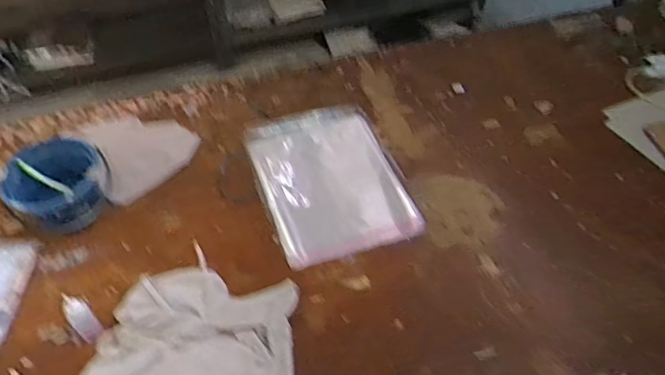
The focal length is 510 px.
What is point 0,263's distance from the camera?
3.425 feet

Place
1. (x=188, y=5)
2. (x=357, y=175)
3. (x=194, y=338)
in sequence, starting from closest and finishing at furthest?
(x=194, y=338) → (x=357, y=175) → (x=188, y=5)

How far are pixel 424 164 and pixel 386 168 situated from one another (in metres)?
0.114

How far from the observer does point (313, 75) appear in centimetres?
141.1

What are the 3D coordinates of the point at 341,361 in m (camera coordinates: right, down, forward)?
(0.017, 0.322, 0.943)

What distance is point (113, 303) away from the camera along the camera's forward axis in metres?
1.006

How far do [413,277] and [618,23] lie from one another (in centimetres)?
95.4

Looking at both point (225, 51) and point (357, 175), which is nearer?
point (357, 175)

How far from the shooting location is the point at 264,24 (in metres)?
2.774

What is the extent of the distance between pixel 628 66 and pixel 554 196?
48.0cm

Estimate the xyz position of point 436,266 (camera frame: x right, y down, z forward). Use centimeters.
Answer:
(21.1, 16.0, 103.3)

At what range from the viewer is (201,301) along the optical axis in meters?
0.995

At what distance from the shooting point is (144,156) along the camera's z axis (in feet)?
4.189

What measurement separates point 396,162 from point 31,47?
1885 millimetres

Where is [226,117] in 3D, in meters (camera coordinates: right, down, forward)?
(-0.274, -0.181, 1.311)

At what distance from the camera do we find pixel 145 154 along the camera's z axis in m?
1.280

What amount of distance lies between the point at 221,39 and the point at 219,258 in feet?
5.078

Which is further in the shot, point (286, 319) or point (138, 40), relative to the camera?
point (138, 40)

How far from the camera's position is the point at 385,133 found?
1335 mm

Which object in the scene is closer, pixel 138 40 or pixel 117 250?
pixel 117 250

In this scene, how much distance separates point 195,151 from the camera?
49.72 inches

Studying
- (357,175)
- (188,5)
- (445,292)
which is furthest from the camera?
(188,5)

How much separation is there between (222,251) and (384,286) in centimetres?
34.9
